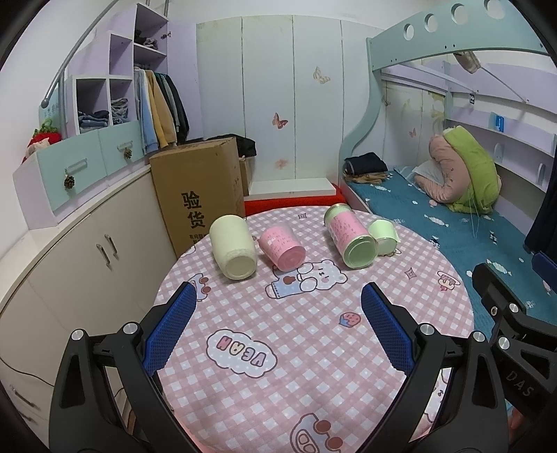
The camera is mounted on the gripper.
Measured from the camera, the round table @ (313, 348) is 0.24 m away.
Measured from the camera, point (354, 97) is 1.44 m away.
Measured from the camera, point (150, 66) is 1.13 m away.
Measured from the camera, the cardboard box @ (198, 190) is 1.06 m away.
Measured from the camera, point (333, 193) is 1.52 m away.
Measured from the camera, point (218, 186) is 1.06 m away.
